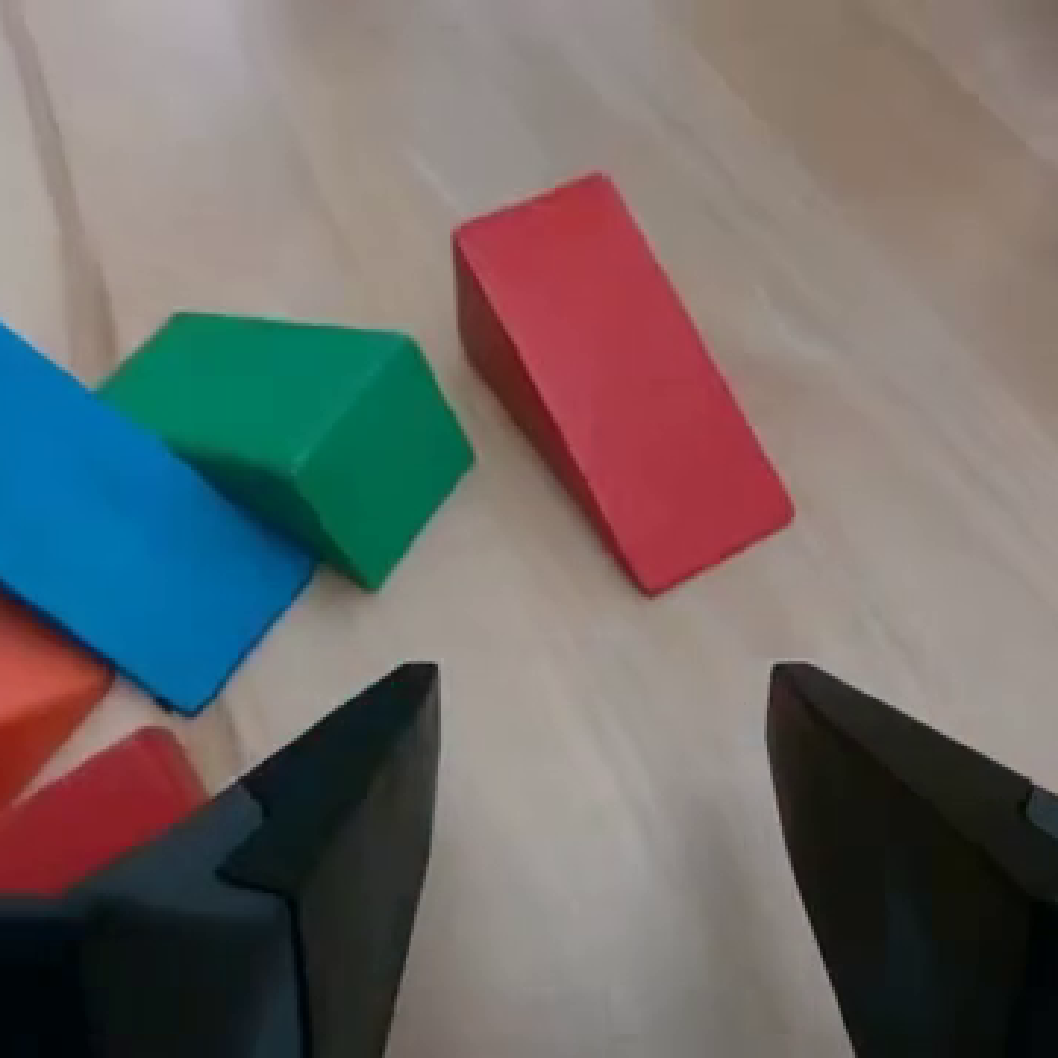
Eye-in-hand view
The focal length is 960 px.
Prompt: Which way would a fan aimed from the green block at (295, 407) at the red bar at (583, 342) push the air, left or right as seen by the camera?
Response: right

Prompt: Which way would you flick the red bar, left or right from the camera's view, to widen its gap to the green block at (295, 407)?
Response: right

